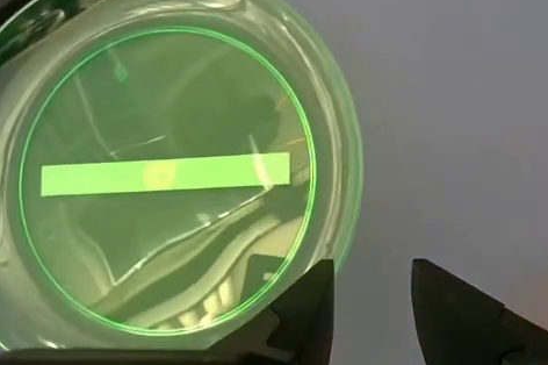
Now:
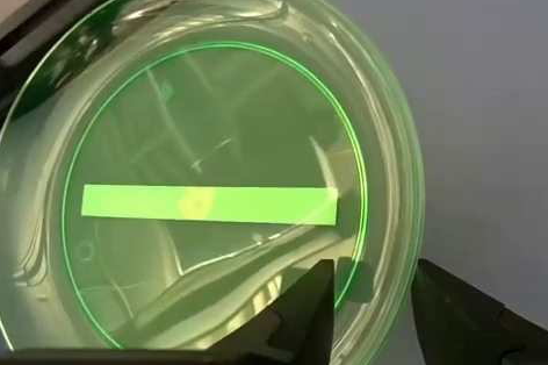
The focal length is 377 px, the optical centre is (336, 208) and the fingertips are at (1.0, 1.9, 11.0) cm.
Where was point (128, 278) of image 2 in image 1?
[96, 256]
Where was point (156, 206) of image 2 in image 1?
[117, 181]
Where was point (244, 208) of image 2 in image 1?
[206, 177]
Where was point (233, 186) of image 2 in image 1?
[191, 158]
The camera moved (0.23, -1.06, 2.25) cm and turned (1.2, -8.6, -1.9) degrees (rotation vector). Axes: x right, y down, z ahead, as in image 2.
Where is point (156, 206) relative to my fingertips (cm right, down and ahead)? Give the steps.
Match in image 1: (117, 181)
Lens distortion: small
With the camera's turn undone = (117, 181) rotated by (-1.2, 8.6, 1.9) degrees = (188, 185)
Disparity in x = 188 − 156 = 32 px
Pixels from centre = 188 − 336 = -148 px
Depth = (focal length × move right − pixels from centre × move ahead) ÷ disparity = (377 × 0.23 − (-148) × 2.25) ÷ 32 = (86.71 − (-333)) ÷ 32 = 419.71 ÷ 32 = 13.1 cm
Right of the camera = (x − centre x) × depth ÷ focal length = (156 − 336) × 13.1 ÷ 377 = -6.3 cm
Down from the camera = (y − centre y) × depth ÷ focal length = (206 − 208) × 13.1 ÷ 377 = -0.1 cm
Offset = (right, down, depth) − fingertips = (-6.3, -0.1, 13.1) − (1.0, 1.9, 11.0) = (-7.3, -2.0, 2.1) cm
Would the fingertips close on that exact spot? no
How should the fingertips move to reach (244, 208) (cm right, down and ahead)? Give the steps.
Match in image 1: (206, 177)
Lens distortion: small
With the camera's turn undone = (206, 177) rotated by (-1.2, 8.6, 1.9) degrees = (268, 183)
Disparity in y = 183 − 208 = -25 px
Pixels from centre = 183 − 208 = -25 px
Depth = (focal length × move down − pixels from centre × move ahead) ÷ disparity = (377 × (-1.06) − (-25) × 2.25) ÷ (-25) = (-399.62 − (-56.25)) ÷ (-25) = -343.37 ÷ (-25) = 13.7 cm
Right of the camera = (x − centre x) × depth ÷ focal length = (244 − 336) × 13.7 ÷ 377 = -3.3 cm
Down from the camera = (y − centre y) × depth ÷ focal length = (208 − 208) × 13.7 ÷ 377 = 0.0 cm
Offset = (right, down, depth) − fingertips = (-3.3, 0.0, 13.7) − (1.0, 1.9, 11.0) = (-4.3, -1.9, 2.7) cm
Would the fingertips close on that exact spot? no
